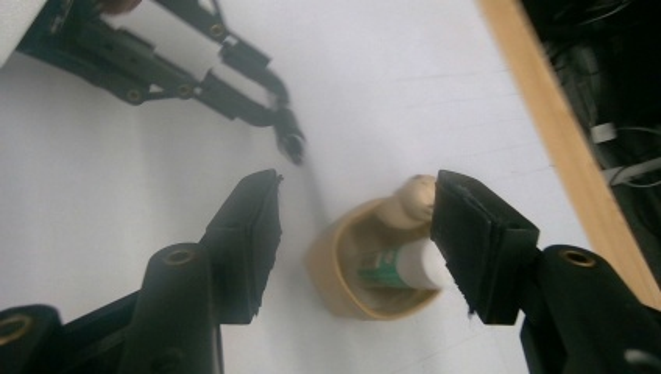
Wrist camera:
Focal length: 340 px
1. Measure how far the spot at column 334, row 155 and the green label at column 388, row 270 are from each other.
Straight line: 12.5 cm.
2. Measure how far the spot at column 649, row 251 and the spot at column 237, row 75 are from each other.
Straight line: 174.2 cm.
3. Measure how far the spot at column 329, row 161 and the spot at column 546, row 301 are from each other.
Straight line: 23.0 cm.
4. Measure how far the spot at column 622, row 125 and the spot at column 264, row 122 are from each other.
Straight line: 178.3 cm.
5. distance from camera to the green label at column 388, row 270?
About 19.4 cm from the camera.
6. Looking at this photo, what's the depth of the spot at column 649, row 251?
It's roughly 133.6 cm from the lens.
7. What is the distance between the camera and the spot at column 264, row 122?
The spot at column 264, row 122 sits about 18.9 cm away.
